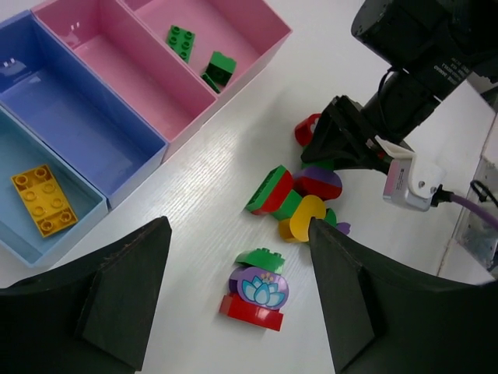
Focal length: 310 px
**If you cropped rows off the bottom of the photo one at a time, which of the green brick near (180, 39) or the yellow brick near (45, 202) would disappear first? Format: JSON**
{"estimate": "the yellow brick"}

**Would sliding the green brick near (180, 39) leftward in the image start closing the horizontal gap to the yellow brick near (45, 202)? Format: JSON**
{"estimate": "yes"}

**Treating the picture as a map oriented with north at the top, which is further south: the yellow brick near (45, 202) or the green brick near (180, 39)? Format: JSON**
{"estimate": "the yellow brick"}

